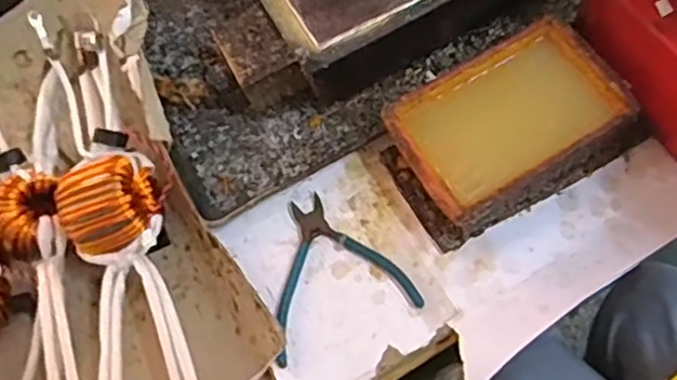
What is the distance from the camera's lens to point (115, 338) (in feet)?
1.979

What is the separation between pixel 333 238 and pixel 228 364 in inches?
5.52

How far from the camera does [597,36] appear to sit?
0.602 meters

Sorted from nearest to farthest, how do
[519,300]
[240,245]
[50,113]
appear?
[519,300] < [240,245] < [50,113]

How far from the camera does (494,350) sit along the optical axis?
544mm

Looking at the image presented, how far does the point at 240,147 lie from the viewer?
0.687 metres

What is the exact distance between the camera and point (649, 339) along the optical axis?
638 millimetres

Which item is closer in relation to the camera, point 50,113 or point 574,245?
point 574,245

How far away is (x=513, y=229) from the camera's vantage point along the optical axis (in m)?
0.595

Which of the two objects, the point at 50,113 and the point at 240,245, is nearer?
the point at 240,245

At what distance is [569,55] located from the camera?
0.590 meters

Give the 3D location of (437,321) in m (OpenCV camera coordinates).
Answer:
(0.088, 0.110, 0.578)

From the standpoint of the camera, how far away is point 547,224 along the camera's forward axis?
59.2 centimetres

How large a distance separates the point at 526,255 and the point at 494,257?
0.092ft

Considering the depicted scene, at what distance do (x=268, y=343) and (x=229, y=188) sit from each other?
0.158 meters

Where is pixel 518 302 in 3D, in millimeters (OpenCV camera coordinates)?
(156, 95, 561)

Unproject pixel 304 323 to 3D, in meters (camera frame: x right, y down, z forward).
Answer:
(-0.025, 0.112, 0.606)

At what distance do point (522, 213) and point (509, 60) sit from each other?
0.474 ft

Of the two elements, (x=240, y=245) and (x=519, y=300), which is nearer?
(x=519, y=300)

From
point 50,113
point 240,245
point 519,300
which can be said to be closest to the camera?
point 519,300

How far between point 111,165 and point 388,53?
0.892 ft

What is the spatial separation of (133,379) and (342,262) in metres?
0.210

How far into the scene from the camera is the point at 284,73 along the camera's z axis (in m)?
0.643
